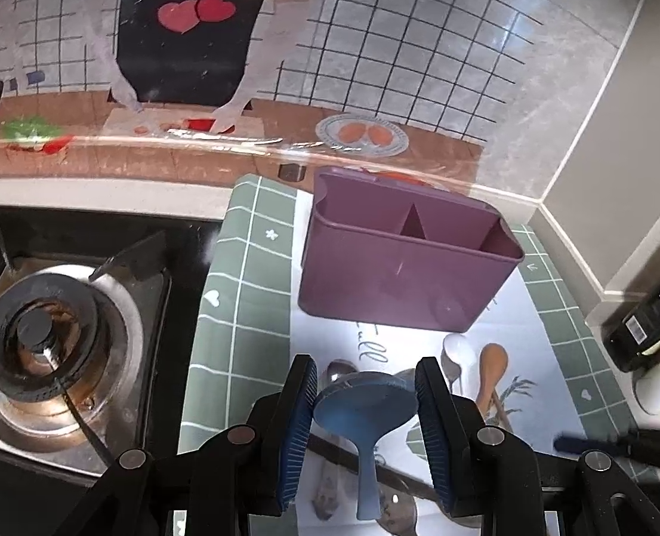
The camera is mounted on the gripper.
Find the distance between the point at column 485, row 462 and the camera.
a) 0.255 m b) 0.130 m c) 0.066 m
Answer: c
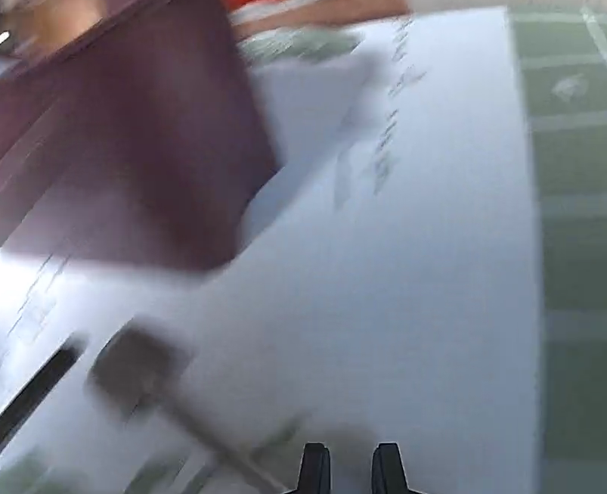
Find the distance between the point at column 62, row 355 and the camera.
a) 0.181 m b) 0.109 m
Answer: a
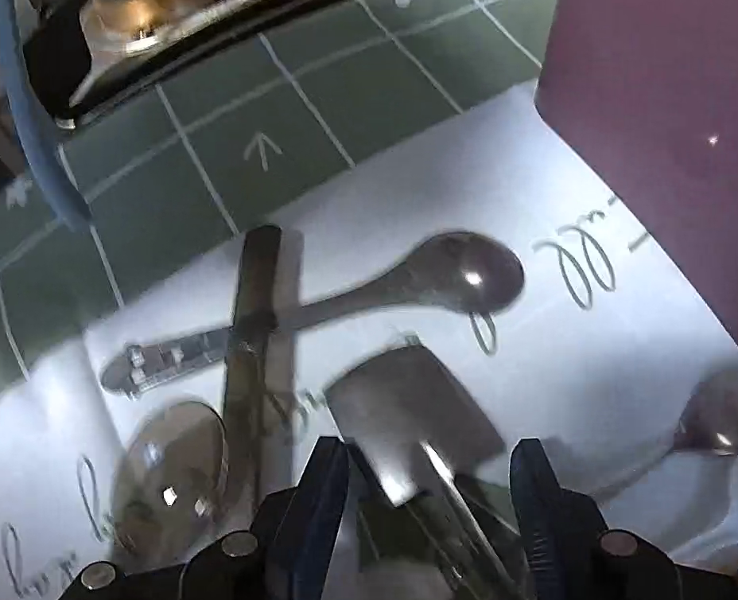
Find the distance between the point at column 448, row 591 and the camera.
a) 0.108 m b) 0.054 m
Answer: a
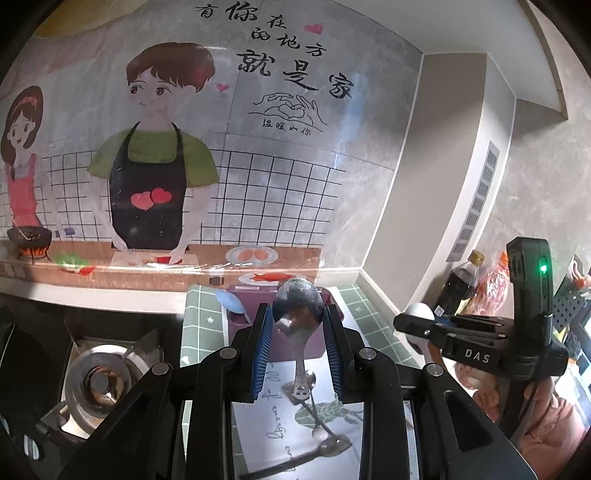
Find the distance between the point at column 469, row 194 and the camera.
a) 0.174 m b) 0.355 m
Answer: b
